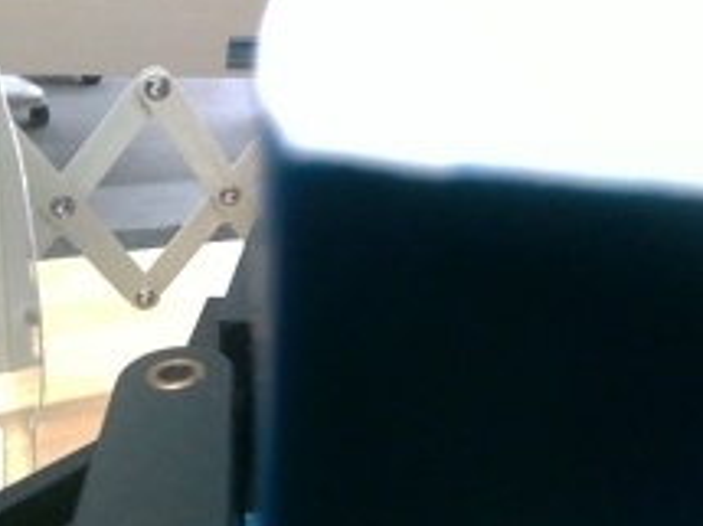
Give me the depth of the point at (4, 240). Answer in centimetres.
=> about 26.2 centimetres
Estimate the real-world distance between the point at (37, 305) and the point at (99, 230). Answer in centimetres.
=> about 3.7 centimetres
Please report the distance between the lens and the point at (76, 429). Answer in centimetres.
=> about 30.9 centimetres
